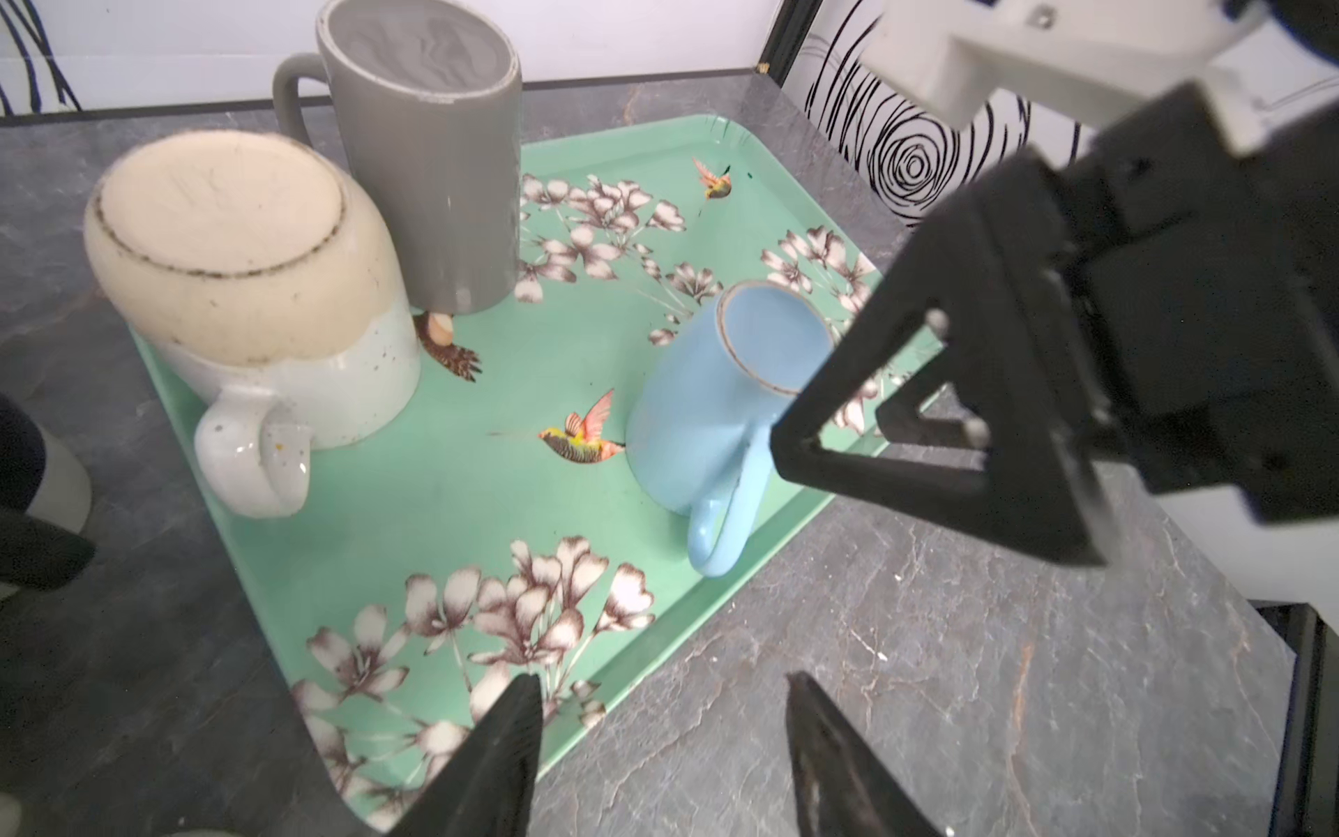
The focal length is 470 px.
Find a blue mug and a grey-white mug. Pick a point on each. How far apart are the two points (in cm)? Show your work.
Blue mug: pixel (750, 350), depth ≈ 19.1 cm
Grey-white mug: pixel (415, 65), depth ≈ 18.7 cm
Difference across the image ≈ 17.2 cm
Depth difference = 19.1 - 18.7 = 0.4 cm
Straight-line distance = √(difference across the image² + depth difference²) = √(17.2² + 0.4²) = 17.2 cm
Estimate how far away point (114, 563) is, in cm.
18.3
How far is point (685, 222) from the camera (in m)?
0.373
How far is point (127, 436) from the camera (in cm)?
20.2
